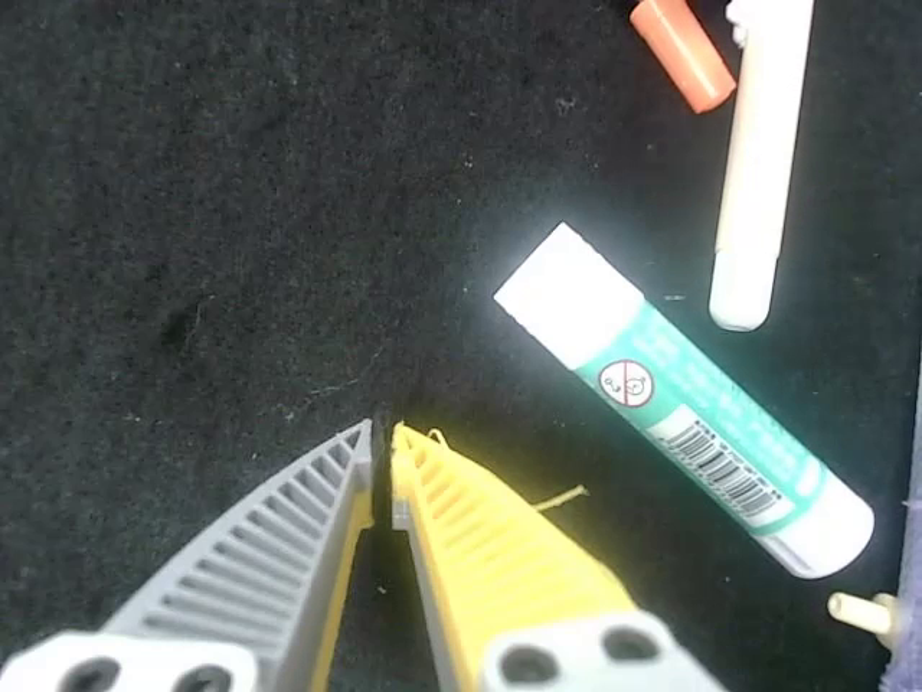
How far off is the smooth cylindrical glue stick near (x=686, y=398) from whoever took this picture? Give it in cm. 11.6 cm
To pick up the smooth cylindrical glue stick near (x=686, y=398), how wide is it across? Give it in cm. 1.8 cm
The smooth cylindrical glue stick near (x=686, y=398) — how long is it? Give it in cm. 8.0 cm
